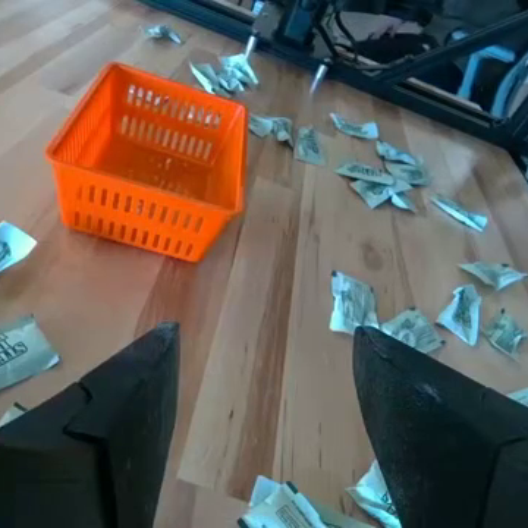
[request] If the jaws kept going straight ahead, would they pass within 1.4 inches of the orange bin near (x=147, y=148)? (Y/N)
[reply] N
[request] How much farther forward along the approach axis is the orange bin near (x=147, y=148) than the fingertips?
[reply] 30.5 centimeters
